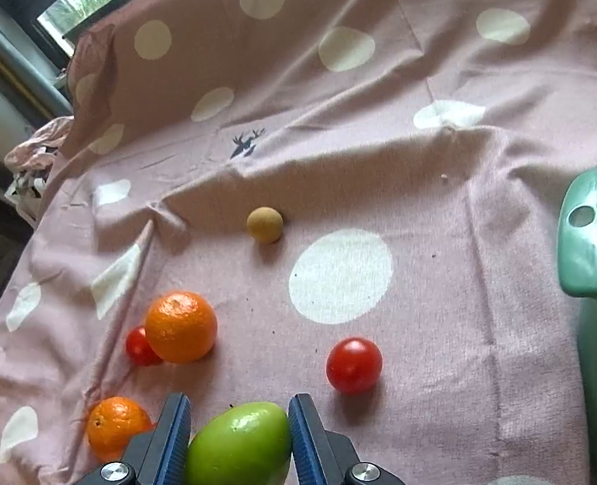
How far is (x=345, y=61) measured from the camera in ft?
1.259

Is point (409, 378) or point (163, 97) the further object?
point (163, 97)

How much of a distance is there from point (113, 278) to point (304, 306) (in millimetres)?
158

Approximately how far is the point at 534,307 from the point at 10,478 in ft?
1.278

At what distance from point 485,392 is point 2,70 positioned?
53.23 inches

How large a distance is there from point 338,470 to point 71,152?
2.117ft

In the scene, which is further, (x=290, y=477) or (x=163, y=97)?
(x=163, y=97)

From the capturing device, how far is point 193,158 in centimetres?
39.3

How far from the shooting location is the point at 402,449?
0.143m

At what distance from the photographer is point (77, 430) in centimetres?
17.7

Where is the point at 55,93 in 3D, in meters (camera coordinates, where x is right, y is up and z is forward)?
(-0.748, 0.531, 0.925)

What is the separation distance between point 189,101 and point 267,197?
31.0cm

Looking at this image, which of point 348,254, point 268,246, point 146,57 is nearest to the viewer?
point 348,254

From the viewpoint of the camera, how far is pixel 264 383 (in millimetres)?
196

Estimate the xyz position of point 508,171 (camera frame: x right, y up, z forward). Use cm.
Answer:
(12.5, 4.7, 18.9)

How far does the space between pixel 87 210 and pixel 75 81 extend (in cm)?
29.7

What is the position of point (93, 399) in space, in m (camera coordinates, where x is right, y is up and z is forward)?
(-0.134, -0.100, 0.195)

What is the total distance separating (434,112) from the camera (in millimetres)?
299

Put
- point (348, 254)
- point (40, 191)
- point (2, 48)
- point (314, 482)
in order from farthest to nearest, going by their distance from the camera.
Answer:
point (2, 48), point (40, 191), point (348, 254), point (314, 482)

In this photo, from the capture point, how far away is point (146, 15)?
0.470 meters

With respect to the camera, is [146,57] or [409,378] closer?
[409,378]

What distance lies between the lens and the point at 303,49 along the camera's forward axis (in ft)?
1.358

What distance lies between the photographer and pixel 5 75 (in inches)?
31.54
